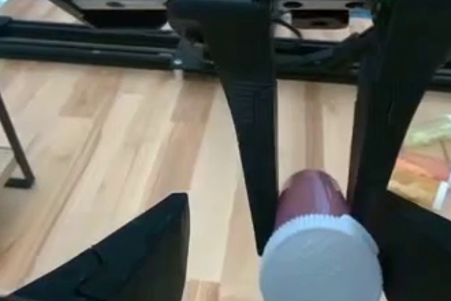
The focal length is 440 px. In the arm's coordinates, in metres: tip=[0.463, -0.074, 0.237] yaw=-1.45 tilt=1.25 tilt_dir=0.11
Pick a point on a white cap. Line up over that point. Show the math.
White cap: at (321, 285)
Spot straight below the gripper: (276, 219)
Gap right in the image ~ 0.008 m
Gap up in the image ~ -0.020 m
Image right, in the arm's axes = (cos(yaw), sin(yaw)) = (cos(-1.45), sin(-1.45)) = (0.121, -0.993)
Image up, in the arm's axes = (-sin(yaw), cos(yaw)) = (0.993, 0.121)
Move = gap right * image right + gap up * image up = 0.008 * (0.121, -0.993) + (-0.020) * (0.993, 0.121) = (-0.019, -0.010) m
Target = tip + move = (0.463, -0.074) + (-0.019, -0.010) = (0.444, -0.084) m
Distance to move = sqrt((-0.019)**2 + (-0.010)**2) = 0.021 m
Lined up before moving (within 0.02 m)? 0.021 >= 0.02, so no
